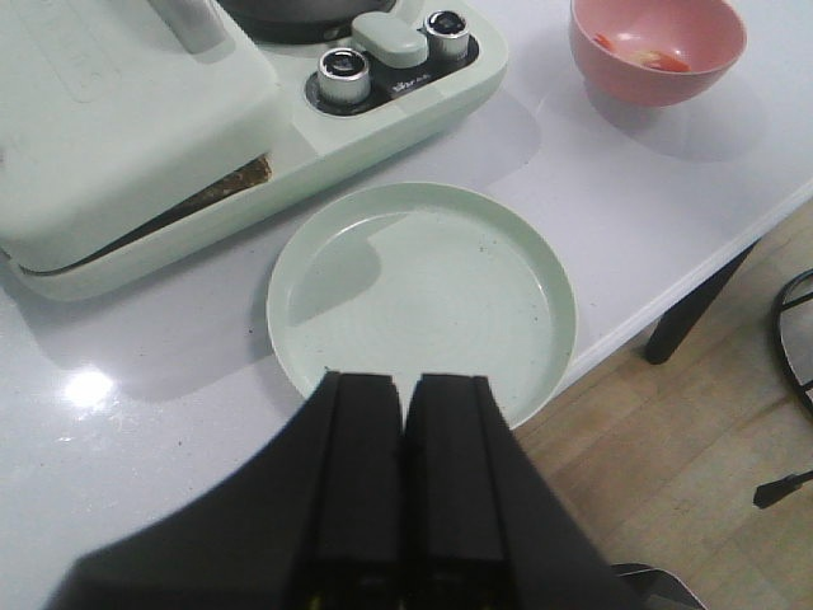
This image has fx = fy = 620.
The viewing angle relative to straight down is 31 degrees.
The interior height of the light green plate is 1.6 centimeters.
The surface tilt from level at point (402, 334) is 1 degree.
